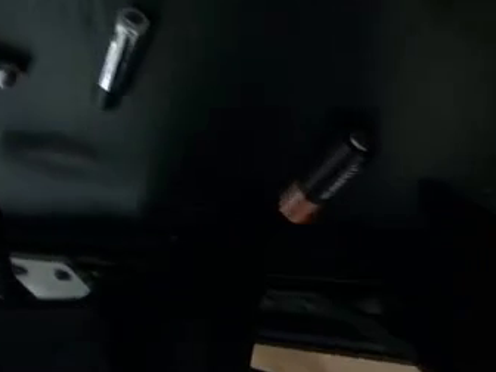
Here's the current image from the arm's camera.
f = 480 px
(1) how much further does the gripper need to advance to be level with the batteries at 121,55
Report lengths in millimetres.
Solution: 67 mm
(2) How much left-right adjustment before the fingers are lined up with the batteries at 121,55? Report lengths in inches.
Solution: 2.7 in left
